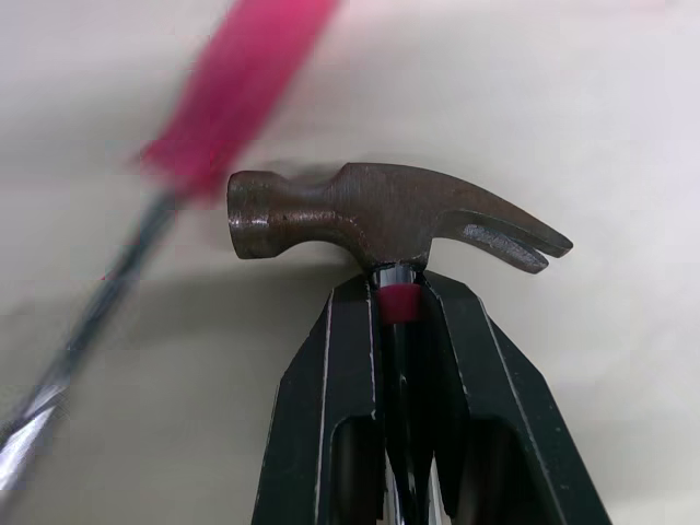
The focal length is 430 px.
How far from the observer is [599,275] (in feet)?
0.346

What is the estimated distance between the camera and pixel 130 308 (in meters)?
0.098

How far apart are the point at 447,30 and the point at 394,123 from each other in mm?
34

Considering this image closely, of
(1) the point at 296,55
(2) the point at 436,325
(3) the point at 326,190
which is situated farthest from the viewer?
(1) the point at 296,55

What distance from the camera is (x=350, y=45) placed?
114 millimetres

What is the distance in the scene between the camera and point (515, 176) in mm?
106

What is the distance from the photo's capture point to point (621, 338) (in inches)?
4.16

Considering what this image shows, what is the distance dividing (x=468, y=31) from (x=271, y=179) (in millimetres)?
72

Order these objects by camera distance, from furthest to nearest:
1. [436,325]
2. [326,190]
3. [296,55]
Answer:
[296,55], [326,190], [436,325]

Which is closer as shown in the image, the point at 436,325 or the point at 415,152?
the point at 436,325

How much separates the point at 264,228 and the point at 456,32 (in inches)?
3.07

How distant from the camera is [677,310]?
108mm

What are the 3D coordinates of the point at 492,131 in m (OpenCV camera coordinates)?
(0.037, -0.033, 0.109)

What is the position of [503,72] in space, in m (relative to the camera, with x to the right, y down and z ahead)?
(0.041, -0.050, 0.115)

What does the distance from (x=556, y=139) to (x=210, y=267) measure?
9.3 cm

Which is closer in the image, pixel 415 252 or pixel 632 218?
pixel 415 252

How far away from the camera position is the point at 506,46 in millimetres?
117

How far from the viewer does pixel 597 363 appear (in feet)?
0.341

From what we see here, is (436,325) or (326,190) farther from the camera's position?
(326,190)

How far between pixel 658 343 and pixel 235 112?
12.1 centimetres

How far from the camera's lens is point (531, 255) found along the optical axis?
106 millimetres

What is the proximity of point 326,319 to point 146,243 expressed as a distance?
0.054 m

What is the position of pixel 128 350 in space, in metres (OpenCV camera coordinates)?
(-0.049, 0.020, 0.096)
